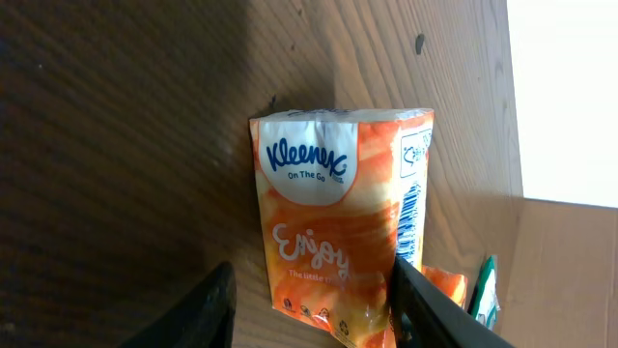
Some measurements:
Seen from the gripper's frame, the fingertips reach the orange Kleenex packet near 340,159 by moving 0.3 in to the right, 1.6 in up and 0.1 in forward.
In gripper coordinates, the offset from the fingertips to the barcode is 1.1 in to the right, 0.9 in up and 0.1 in forward.
